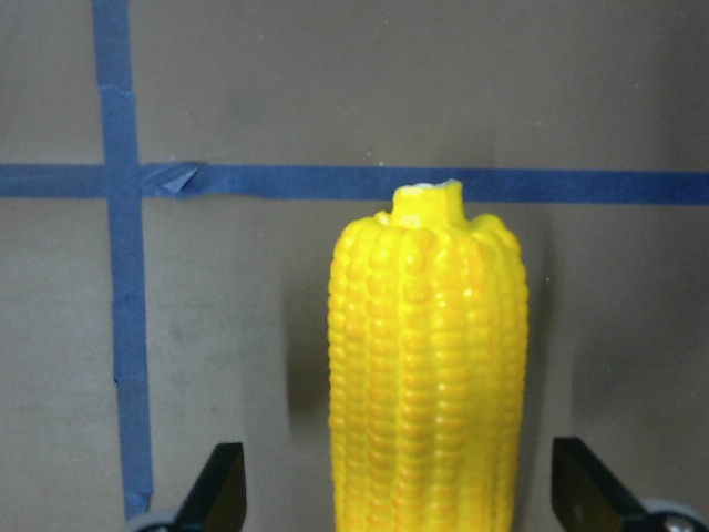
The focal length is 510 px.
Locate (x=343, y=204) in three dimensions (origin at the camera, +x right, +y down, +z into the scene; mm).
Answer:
(-4, -19, 154)

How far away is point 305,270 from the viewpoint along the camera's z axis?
15.7 cm

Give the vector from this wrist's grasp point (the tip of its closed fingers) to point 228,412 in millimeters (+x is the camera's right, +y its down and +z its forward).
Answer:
(-53, -11, 4)

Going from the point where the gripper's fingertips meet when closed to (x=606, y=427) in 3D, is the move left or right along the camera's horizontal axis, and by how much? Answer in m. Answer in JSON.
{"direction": "right", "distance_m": 0.069}

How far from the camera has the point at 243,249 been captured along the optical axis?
0.512ft

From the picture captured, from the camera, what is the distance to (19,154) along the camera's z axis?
0.151 meters

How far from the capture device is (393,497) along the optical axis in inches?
4.81

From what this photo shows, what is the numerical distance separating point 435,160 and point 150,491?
141mm

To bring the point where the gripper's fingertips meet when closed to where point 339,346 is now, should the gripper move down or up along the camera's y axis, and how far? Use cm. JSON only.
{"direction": "up", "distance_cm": 3.8}

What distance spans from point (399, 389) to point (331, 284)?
0.031 meters

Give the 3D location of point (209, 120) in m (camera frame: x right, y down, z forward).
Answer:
(-0.042, -0.043, 0.149)

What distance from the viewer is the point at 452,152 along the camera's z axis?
0.151m

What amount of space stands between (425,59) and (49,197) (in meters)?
0.118

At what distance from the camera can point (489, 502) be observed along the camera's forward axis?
0.404 ft

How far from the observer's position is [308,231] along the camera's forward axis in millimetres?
155

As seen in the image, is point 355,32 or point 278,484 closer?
point 355,32

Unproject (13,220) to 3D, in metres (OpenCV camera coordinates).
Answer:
(-0.103, -0.014, 0.154)

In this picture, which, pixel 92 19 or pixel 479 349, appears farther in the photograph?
pixel 92 19

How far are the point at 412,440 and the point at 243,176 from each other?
88 mm

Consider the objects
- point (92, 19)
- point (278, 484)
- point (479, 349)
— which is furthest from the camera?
point (278, 484)

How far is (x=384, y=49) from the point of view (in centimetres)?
14.6

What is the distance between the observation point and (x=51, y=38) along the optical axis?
0.476 ft

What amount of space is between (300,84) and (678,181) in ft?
0.379

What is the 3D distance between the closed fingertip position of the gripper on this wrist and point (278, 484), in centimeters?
4.1

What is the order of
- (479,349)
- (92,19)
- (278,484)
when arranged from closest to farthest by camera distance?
1. (479,349)
2. (92,19)
3. (278,484)

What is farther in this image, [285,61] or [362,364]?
[285,61]

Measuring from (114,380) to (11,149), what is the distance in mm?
76
